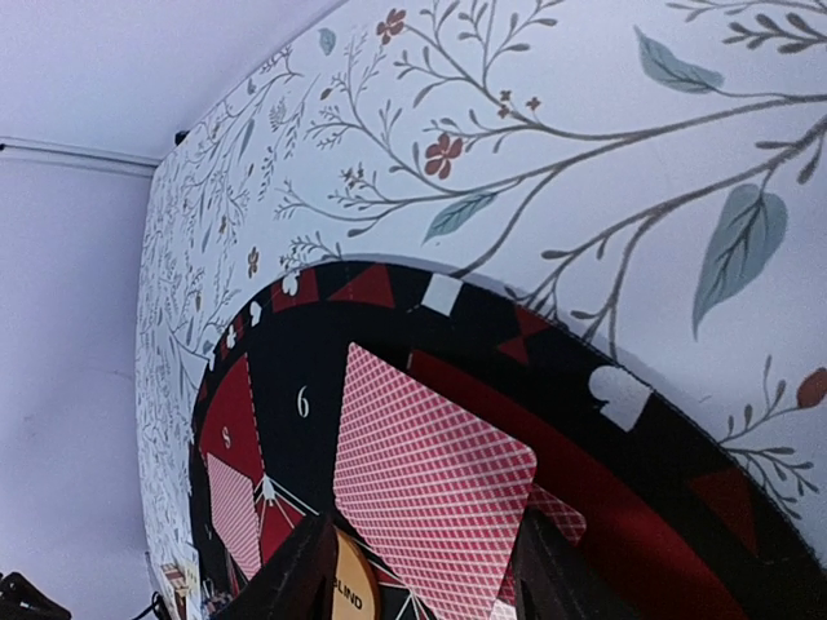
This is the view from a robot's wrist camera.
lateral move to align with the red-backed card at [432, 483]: right 0.3 cm
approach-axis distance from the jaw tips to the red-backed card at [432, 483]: 2.5 cm
